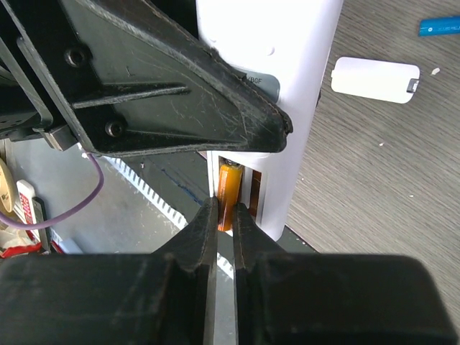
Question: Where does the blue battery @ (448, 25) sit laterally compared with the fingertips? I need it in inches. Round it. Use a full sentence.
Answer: For the fingers to line up with the blue battery @ (448, 25), the hand should shift 5 inches to the right.

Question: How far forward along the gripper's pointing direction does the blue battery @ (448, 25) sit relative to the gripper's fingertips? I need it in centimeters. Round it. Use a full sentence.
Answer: The forward distance from the fingertips along the gripper's axis to the blue battery @ (448, 25) is 10 centimeters.

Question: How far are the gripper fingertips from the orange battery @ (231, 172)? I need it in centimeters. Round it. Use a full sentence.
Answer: The distance separating the orange battery @ (231, 172) from the fingertips is 3 centimeters.

